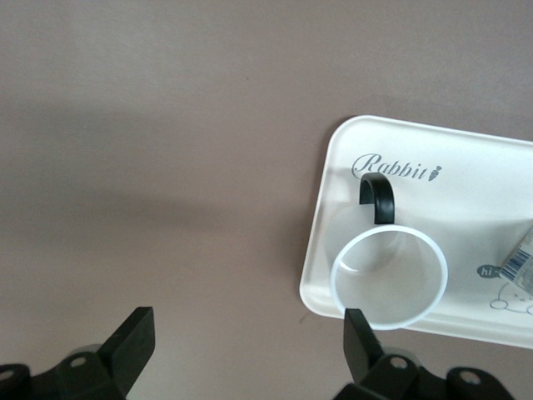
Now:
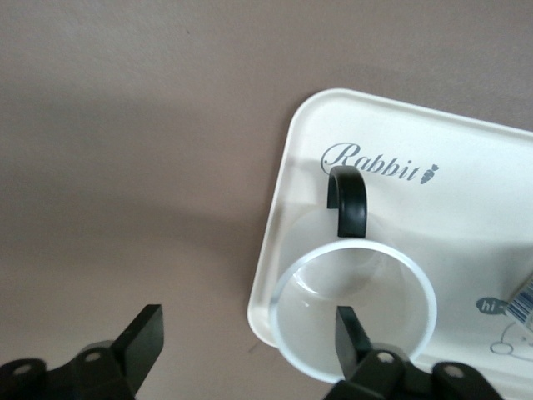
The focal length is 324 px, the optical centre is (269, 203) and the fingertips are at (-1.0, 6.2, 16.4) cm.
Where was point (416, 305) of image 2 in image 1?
[431, 272]
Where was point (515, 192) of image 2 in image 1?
[501, 183]
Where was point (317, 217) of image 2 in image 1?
[352, 211]
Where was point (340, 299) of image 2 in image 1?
[370, 274]
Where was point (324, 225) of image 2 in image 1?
[359, 217]
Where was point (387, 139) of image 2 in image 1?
[402, 149]
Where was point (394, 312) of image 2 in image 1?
[415, 278]
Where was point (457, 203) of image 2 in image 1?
[457, 194]
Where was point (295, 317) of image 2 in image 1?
[343, 287]
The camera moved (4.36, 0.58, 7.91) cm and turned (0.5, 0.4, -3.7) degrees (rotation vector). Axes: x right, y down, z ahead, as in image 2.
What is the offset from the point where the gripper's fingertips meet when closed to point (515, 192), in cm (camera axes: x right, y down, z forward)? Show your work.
Same point in image 1: (501, 183)
Lens distortion: small
Corrected for the turn = (501, 183) rotated by (-0.5, -0.4, 3.7) degrees = (498, 201)
Disparity in x = 498 - 515 = -17 px
Pixels from centre = 498 - 269 = 229 px
Depth = (focal length · move right - pixels from centre · move ahead) / disparity = (324 · 4.36 - 229 · 7.91) / (-17) = (1412.64 - 1811.39) / (-17) = -398.75 / (-17) = 23.5 cm
Right of the camera ≈ 18.1 cm
Down from the camera ≈ -0.8 cm
From the fingertips = (right, down, depth) - fingertips = (18.1, -0.8, 23.5) - (-1.0, 6.2, 16.4) = (19.1, -7.0, 7.1) cm
Would closing now pinch that exact spot? no
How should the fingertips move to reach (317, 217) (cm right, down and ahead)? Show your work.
Same point in image 1: (352, 211)
Lens distortion: small
Corrected for the turn = (352, 211) rotated by (-0.5, -0.4, 3.7) degrees = (349, 219)
Disparity in x = 349 - 317 = 32 px
Pixels from centre = 349 - 269 = 80 px
Depth = (focal length · move right - pixels from centre · move ahead) / disparity = (324 · 4.36 - 80 · 7.91) / 32 = (1412.64 - 632.8) / 32 = 779.84 / 32 = 24.4 cm
Right of the camera = (x - centre x) · depth / focal length = (317 - 269) · 24.4 / 324 = 3.6 cm
Down from the camera = (y - centre y) · depth / focal length = (217 - 203) · 24.4 / 324 = 1.1 cm
From the fingertips = (right, down, depth) - fingertips = (3.6, 1.1, 24.4) - (-1.0, 6.2, 16.4) = (4.6, -5.1, 8.0) cm
Would closing now pinch that exact spot? no
